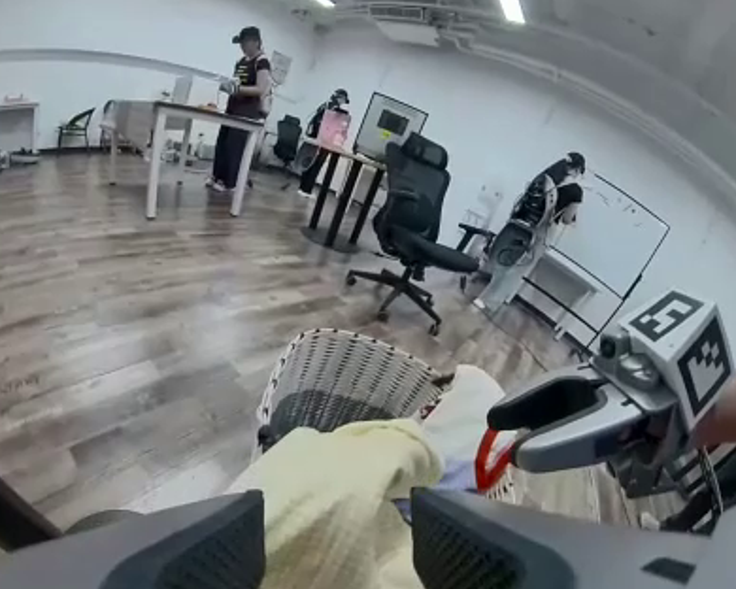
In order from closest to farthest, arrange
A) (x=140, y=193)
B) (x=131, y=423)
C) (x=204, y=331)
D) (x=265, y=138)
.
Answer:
(x=131, y=423), (x=204, y=331), (x=140, y=193), (x=265, y=138)

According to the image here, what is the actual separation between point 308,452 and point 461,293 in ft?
9.083

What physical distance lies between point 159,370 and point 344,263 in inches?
62.08

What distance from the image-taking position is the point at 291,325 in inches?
46.21

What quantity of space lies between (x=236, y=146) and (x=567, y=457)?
3250 mm

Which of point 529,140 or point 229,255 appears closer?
point 229,255

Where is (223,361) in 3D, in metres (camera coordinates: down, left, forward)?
(0.208, 0.473, 0.839)

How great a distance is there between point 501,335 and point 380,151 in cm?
168.8

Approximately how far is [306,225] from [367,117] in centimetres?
109.7

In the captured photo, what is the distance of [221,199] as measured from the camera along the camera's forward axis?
8.272 feet

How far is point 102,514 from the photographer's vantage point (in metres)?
0.309

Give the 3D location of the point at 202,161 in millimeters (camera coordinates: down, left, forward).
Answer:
(-2256, 2553, 4089)

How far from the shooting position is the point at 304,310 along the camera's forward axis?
52.27 inches

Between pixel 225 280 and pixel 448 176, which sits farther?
pixel 448 176

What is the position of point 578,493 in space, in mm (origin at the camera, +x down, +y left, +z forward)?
(850, -1014, 963)

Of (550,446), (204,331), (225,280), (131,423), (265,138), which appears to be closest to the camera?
(550,446)

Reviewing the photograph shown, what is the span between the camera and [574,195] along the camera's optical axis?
81.64 inches

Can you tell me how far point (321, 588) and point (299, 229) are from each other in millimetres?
2566

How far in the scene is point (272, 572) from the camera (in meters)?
0.110

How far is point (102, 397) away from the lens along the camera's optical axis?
53.1 centimetres

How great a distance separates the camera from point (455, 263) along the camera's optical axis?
5.030 feet

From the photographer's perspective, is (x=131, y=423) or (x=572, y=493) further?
(x=572, y=493)

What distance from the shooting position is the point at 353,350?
0.521 m
